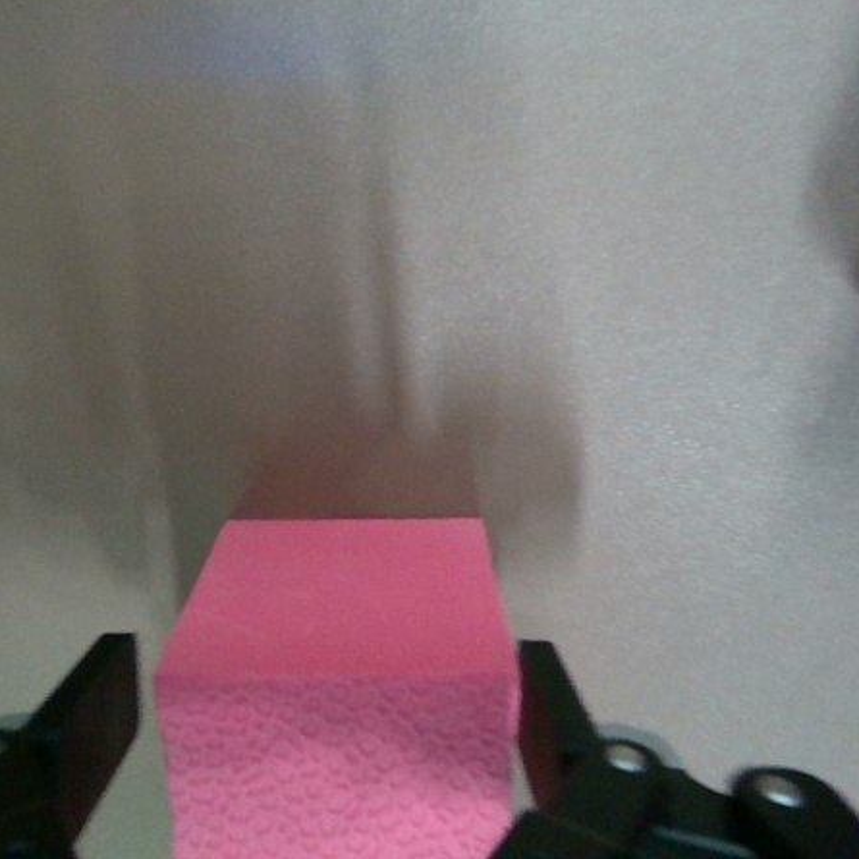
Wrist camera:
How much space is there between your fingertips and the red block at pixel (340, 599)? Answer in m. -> 0.041 m
